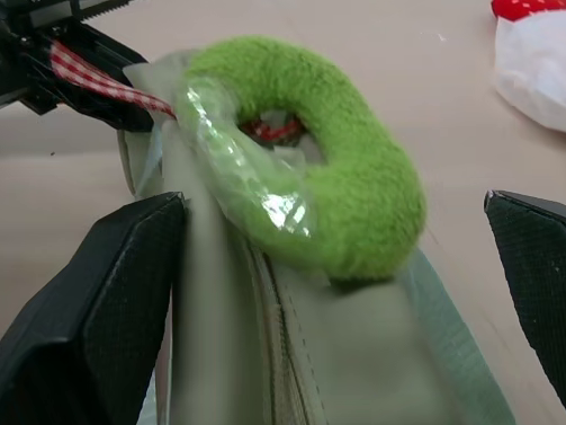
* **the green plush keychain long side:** 7 centimeters
